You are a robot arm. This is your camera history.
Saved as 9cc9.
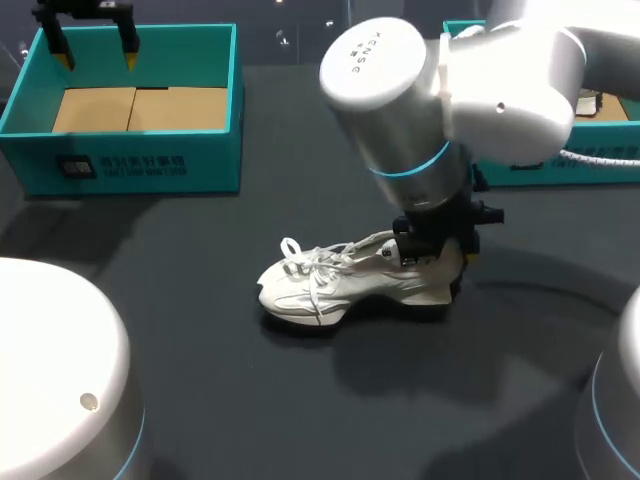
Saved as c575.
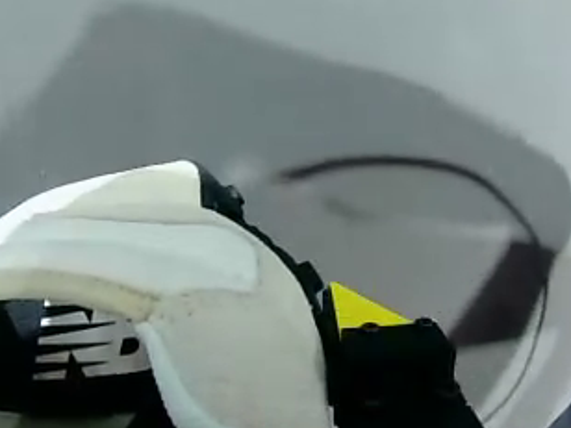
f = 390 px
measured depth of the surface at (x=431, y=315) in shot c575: 29.8 cm
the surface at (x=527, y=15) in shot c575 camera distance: 36.3 cm
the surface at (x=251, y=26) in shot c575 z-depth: 24.8 cm
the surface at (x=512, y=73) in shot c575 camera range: 34.4 cm
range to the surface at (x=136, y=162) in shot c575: 22.4 cm
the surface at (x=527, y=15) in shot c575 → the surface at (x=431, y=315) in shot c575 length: 36.6 cm
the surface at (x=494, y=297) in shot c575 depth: 32.6 cm
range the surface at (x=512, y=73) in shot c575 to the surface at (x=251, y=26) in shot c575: 28.1 cm
